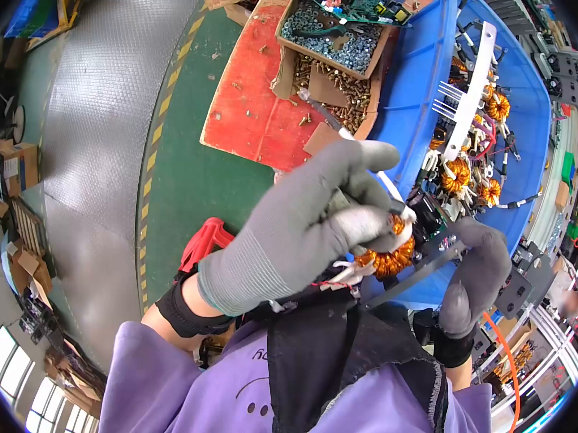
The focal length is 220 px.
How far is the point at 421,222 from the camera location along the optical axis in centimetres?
28.0

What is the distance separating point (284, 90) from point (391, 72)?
22.5 cm

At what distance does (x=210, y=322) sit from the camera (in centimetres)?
17.7

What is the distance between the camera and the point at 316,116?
0.380 m

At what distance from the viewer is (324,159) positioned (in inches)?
4.95

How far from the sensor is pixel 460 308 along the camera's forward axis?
140mm

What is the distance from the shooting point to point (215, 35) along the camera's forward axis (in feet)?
2.713

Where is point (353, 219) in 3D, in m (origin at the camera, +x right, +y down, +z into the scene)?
(0.038, 0.002, 0.128)

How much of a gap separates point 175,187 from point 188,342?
1.150 m

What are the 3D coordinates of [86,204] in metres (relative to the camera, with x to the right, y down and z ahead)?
(-1.508, -0.078, 1.131)

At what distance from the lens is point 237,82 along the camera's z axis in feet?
1.138

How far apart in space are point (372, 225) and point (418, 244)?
0.192 metres

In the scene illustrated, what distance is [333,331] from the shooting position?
0.175 metres

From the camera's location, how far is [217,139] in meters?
0.388

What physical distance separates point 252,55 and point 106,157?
1.311 m

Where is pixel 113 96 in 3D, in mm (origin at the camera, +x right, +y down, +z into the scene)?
(-1063, -721, 867)
